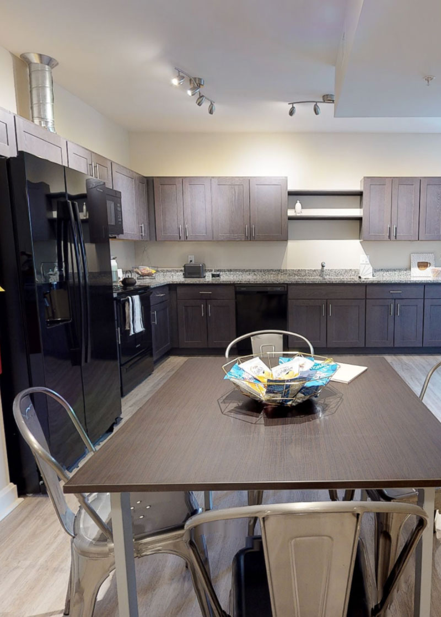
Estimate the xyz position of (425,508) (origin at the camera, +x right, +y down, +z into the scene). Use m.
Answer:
(0.48, 0.47, 0.92)

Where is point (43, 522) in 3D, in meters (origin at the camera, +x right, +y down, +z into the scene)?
(-0.88, 1.07, 1.95)

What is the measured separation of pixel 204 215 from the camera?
16.6 feet

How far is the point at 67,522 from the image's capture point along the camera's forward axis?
1171mm

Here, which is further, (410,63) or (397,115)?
(397,115)

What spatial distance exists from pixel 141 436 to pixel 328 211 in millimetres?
4742

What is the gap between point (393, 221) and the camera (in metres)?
4.94

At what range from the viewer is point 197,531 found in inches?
31.0

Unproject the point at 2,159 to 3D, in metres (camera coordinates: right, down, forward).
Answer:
(-1.08, -0.73, 1.93)

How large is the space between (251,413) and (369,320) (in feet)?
12.8

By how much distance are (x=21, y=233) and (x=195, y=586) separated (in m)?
1.75

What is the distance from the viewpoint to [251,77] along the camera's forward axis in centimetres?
351

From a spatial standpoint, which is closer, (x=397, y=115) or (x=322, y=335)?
(x=397, y=115)

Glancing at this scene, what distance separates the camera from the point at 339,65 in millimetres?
3021

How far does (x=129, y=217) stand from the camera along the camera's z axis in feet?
14.9

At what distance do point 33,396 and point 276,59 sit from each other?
10.1 ft

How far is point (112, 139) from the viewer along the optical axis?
4.78 meters

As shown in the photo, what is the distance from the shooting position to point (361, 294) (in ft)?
15.5

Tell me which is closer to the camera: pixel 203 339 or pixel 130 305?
pixel 130 305

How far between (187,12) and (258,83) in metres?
1.23

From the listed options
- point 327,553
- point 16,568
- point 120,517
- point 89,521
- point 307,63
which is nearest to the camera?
point 327,553

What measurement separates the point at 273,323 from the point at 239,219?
1401 millimetres

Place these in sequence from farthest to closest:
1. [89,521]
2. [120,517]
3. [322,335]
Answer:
[322,335], [89,521], [120,517]
